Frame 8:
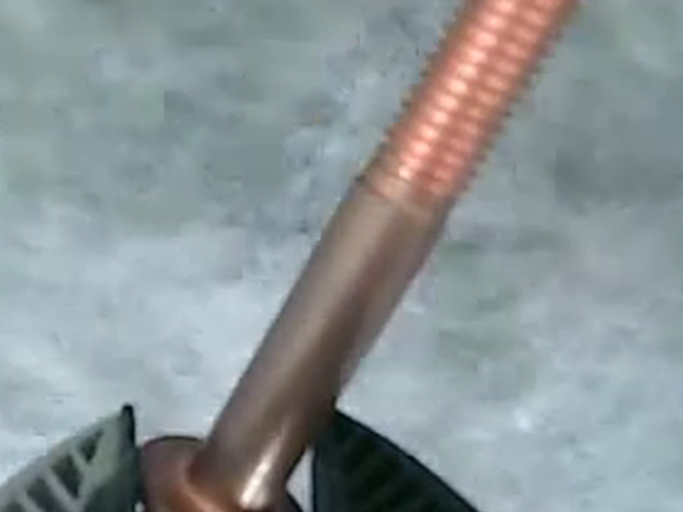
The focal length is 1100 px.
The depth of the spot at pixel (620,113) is one hundred forty-three millimetres.
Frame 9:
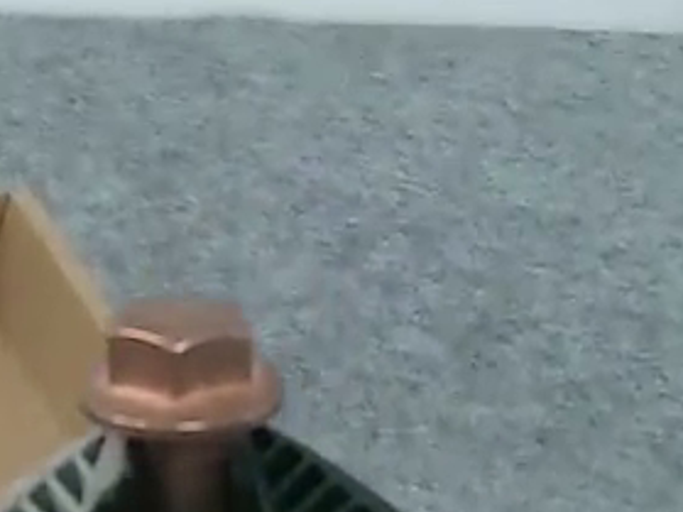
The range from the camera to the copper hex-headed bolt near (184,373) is one hundred five millimetres.
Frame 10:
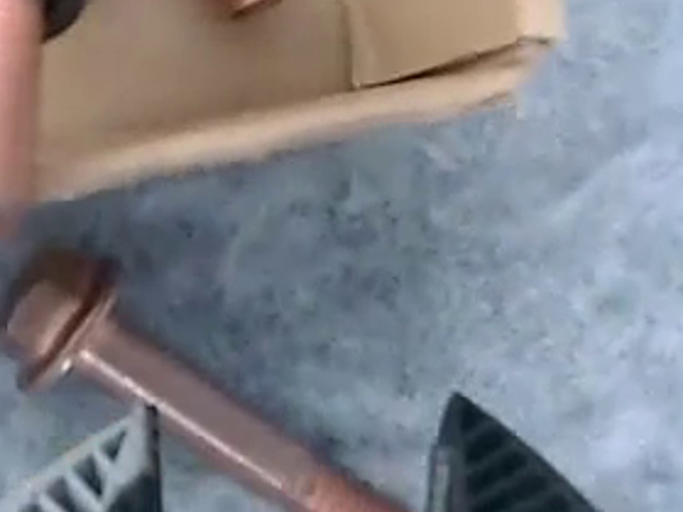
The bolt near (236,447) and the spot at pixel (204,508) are twelve millimetres apart.
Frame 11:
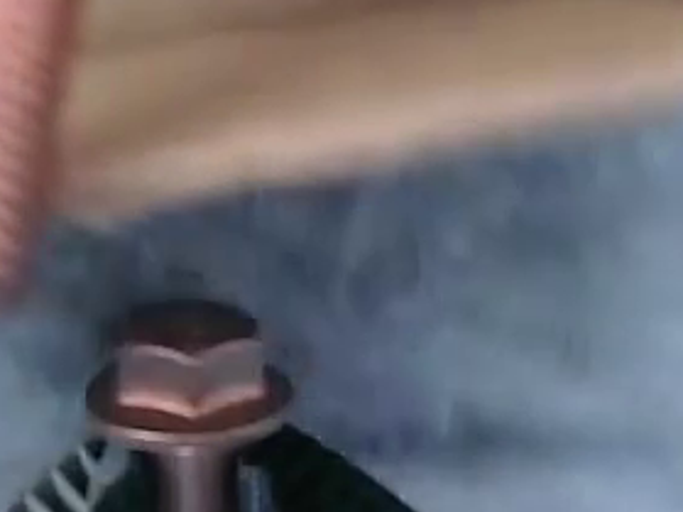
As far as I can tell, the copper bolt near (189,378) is one hundred five millimetres from the camera.
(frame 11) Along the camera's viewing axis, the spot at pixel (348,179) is one hundred fifteen millimetres out.
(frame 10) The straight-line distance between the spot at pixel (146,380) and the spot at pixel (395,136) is fifty-one millimetres.
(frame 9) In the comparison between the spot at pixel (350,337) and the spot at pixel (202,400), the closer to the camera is the spot at pixel (202,400).
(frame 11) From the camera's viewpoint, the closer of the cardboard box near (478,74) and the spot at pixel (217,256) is the cardboard box near (478,74).
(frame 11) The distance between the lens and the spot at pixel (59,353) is one hundred twelve millimetres.
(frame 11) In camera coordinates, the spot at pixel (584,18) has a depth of ninety-three millimetres.
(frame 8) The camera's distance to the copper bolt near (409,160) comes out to one hundred six millimetres.
